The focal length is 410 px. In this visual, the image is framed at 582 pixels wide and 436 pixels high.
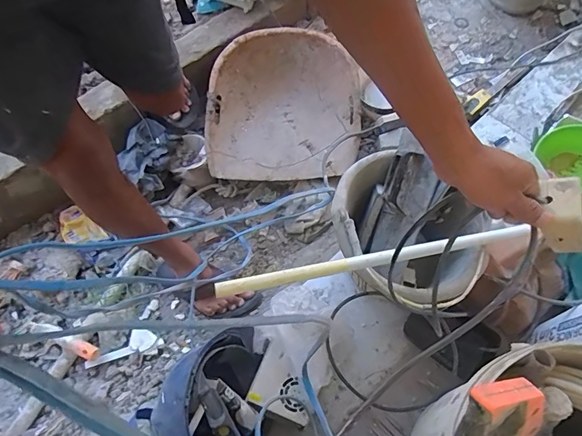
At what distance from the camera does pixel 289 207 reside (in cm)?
109.2

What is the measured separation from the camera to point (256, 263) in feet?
3.371

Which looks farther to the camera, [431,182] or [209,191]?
[209,191]

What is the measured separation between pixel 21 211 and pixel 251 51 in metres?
0.749

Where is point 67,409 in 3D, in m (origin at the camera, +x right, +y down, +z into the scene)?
(-0.180, 0.155, 0.339)

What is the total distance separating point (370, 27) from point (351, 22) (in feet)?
0.065

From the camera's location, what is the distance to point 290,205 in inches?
42.99

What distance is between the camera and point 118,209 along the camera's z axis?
0.696m

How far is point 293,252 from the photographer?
1040mm

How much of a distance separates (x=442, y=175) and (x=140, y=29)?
468mm

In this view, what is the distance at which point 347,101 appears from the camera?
1147 millimetres

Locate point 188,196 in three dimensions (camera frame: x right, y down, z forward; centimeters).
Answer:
(-28.6, -6.1, 115.9)

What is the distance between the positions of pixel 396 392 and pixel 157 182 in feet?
2.468

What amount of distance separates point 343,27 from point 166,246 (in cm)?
67.7

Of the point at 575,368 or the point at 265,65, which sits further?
the point at 265,65

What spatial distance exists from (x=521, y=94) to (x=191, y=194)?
974mm

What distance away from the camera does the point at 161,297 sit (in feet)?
3.338

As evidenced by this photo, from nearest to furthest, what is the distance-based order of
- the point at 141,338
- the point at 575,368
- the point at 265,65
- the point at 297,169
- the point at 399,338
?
1. the point at 575,368
2. the point at 399,338
3. the point at 141,338
4. the point at 297,169
5. the point at 265,65

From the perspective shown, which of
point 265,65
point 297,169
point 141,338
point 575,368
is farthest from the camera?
point 265,65

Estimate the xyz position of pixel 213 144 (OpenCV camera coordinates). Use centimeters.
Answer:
(-20.9, -19.9, 111.9)

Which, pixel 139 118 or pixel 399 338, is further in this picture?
pixel 139 118

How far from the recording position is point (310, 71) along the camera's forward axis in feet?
3.976

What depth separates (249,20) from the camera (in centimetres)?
122.3
